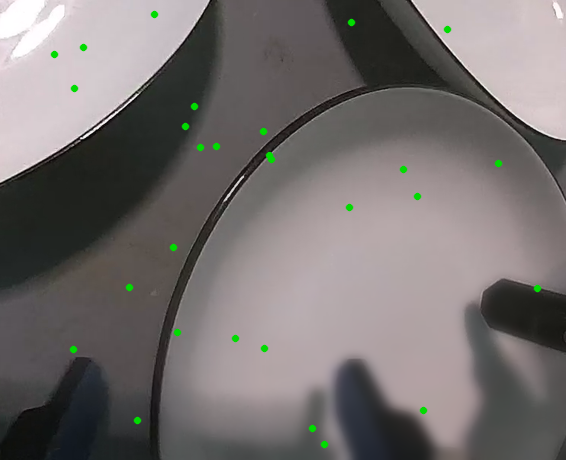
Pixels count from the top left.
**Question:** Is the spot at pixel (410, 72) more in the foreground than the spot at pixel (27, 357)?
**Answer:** no

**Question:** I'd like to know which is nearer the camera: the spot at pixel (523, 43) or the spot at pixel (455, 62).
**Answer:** spot at pixel (455, 62)

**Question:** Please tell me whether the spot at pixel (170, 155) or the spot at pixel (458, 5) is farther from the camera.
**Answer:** spot at pixel (458, 5)

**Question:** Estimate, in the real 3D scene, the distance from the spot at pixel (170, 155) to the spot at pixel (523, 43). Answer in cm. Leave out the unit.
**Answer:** 18.1

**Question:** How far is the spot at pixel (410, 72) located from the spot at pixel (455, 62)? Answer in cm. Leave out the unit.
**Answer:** 5.4

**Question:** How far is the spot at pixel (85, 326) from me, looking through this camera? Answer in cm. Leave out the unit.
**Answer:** 14.0

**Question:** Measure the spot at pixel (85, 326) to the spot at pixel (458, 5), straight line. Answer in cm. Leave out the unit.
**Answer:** 21.0

